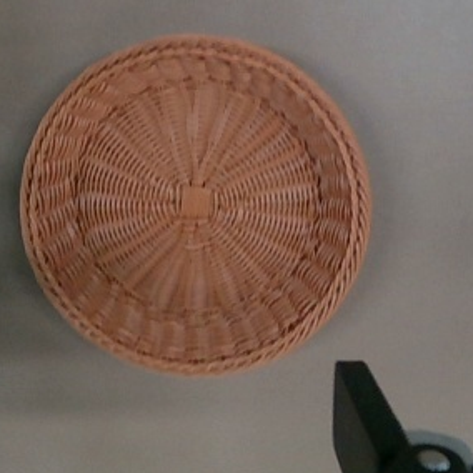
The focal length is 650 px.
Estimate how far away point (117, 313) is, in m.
0.578
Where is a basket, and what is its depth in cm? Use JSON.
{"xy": [197, 204], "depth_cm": 58.3}
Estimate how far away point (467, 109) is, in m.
0.580
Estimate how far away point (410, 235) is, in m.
0.599
